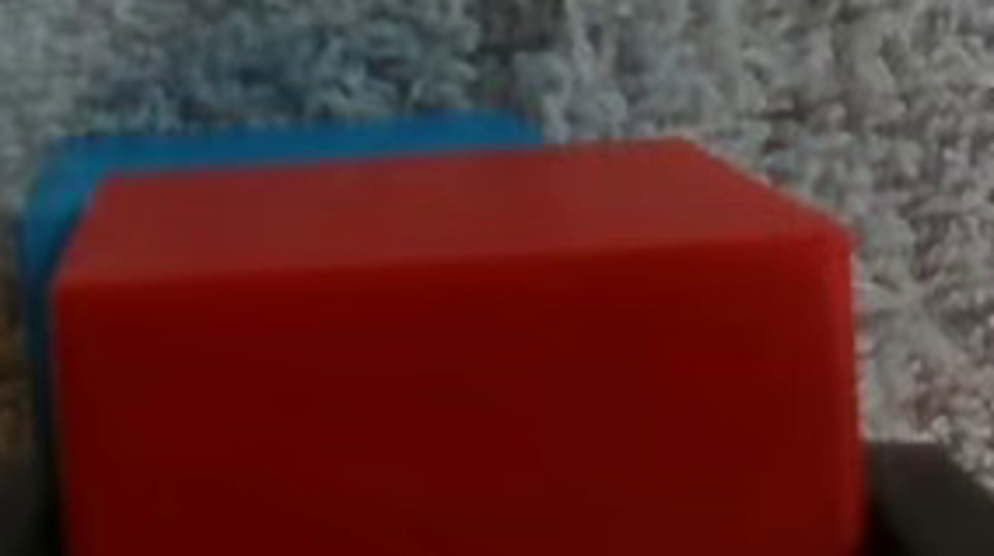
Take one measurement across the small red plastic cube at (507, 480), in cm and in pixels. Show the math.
Real size ≈ 3.6 cm
Edge pixels: (64, 497), (858, 467)
Size in pixels = √((858 - 64)² + (497 - 467)²) = 795 px
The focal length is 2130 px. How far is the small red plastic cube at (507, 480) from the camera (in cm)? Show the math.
Depth = focal length · real size / size in pixels = 2130 · 3.6 / 795 = 9.6 cm
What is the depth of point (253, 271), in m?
0.095
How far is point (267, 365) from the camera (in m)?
0.095
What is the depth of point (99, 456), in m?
0.095
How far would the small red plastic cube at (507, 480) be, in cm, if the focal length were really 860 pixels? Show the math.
Depth = focal length · real size / size in pixels = 860 · 3.6 / 795 = 3.9 cm
